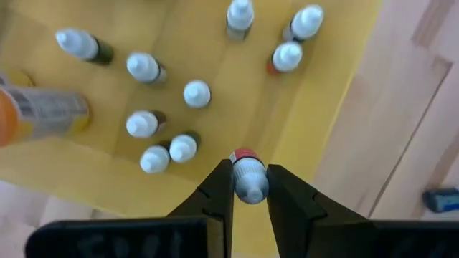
| the bottle at [79, 43] aperture needed | 17 mm |
| the white cap at [196, 92] aperture needed | 18 mm |
| the white cap at [196, 92] observed depth | 146 mm |
